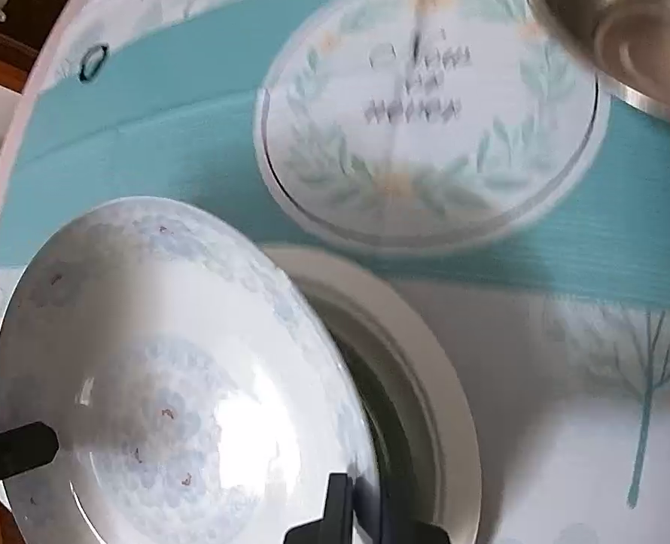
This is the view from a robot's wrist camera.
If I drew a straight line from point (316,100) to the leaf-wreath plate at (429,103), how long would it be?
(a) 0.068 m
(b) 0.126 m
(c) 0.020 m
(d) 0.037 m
(a) 0.068 m
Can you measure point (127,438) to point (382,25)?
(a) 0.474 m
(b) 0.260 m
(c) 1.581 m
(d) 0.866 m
(b) 0.260 m
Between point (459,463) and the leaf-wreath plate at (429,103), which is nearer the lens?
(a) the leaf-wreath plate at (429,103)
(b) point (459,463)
(b) point (459,463)
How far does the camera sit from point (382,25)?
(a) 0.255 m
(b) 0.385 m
(a) 0.255 m
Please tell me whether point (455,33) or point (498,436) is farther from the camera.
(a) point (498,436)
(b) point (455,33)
(b) point (455,33)
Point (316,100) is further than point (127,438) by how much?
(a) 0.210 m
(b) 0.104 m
(b) 0.104 m
